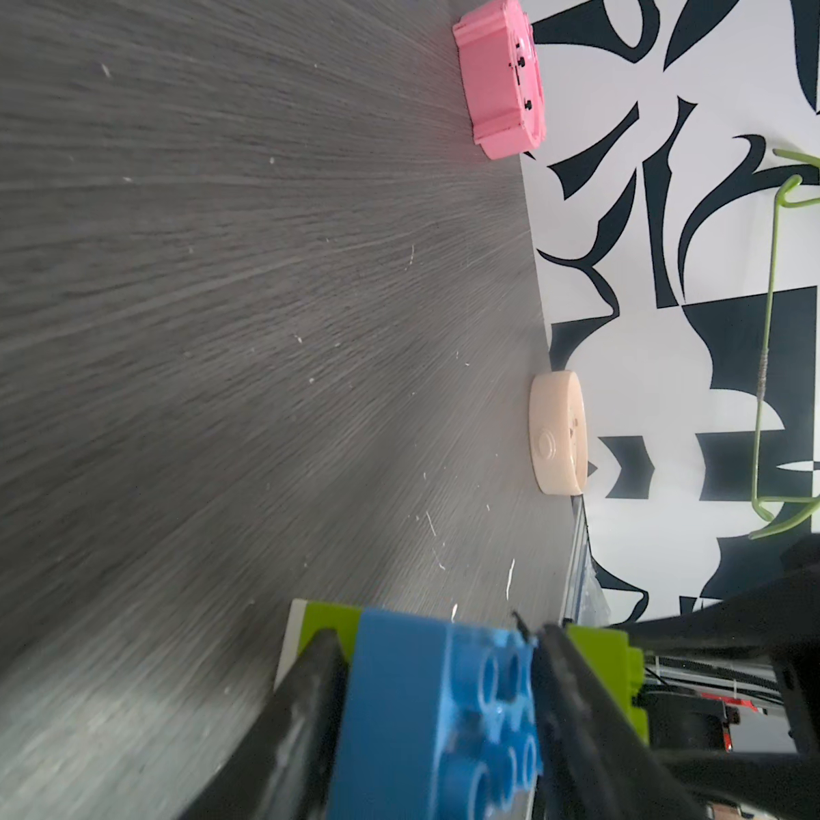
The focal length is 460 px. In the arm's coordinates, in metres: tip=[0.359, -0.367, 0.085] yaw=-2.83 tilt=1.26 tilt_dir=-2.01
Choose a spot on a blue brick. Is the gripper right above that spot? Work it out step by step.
Blue brick: at (439, 721)
Going straight down, the gripper lands at: (431, 653)
Offset right in the image ≈ -0.019 m
Offset up in the image ≈ -0.006 m
Image right, in the arm's axes = (cos(yaw), sin(yaw)) = (cos(-2.83), sin(-2.83)) = (-0.952, -0.307)
Image up, in the arm's axes = (-sin(yaw), cos(yaw)) = (0.307, -0.952)
Move = offset right * image right + offset up * image up = -0.019 * (-0.952, -0.307) + (-0.006) * (0.307, -0.952) = (0.016, 0.012) m
Target = tip + move = (0.359, -0.367) + (0.016, 0.012) = (0.375, -0.355) m
Distance to move = sqrt(0.016^2 + 0.012^2) = 0.02000 m
Lined up (within 0.02 m)? 0.02000 >= 0.02, so no
